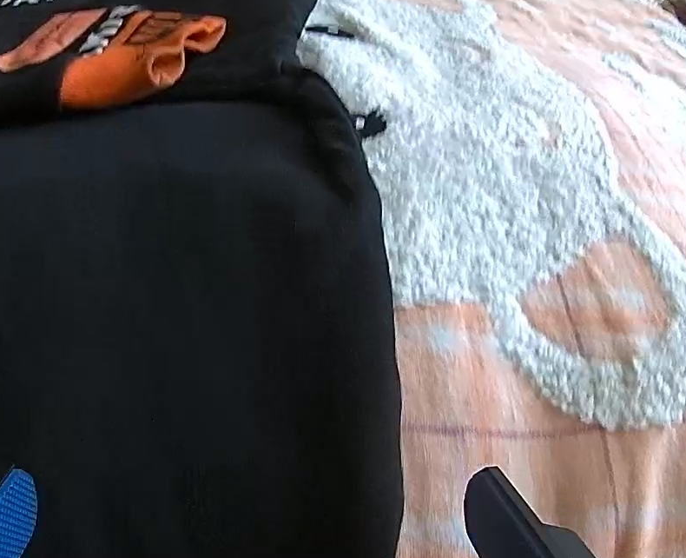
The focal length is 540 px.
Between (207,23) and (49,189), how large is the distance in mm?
130

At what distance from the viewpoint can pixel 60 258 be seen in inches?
6.10

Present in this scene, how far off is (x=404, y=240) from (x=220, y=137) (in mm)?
81

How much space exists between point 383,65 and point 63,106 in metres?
0.168

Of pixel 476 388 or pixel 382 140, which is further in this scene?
pixel 382 140

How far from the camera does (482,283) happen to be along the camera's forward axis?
7.02 inches

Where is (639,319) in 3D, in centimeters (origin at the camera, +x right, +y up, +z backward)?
(10.9, -1.2, -17.2)

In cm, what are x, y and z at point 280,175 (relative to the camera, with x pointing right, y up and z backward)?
(-2.1, 3.6, -18.3)

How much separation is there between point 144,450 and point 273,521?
38mm

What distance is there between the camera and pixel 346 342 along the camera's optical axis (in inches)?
5.79

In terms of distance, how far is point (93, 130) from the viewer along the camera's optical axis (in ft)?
0.652

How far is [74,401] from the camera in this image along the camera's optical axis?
13.1 cm

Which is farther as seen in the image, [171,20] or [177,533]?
[171,20]

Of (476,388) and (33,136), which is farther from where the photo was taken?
(33,136)

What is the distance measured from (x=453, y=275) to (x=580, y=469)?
0.076m

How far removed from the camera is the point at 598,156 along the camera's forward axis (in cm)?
22.9

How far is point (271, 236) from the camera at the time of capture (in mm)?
165

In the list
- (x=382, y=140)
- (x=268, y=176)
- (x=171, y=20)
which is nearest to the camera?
(x=268, y=176)

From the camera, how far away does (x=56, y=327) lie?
142 millimetres

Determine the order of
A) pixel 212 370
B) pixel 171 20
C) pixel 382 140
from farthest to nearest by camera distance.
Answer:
pixel 171 20, pixel 382 140, pixel 212 370

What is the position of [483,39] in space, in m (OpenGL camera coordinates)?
(0.096, 0.156, -0.317)

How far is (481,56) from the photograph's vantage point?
0.974ft

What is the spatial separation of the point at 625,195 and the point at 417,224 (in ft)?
0.350
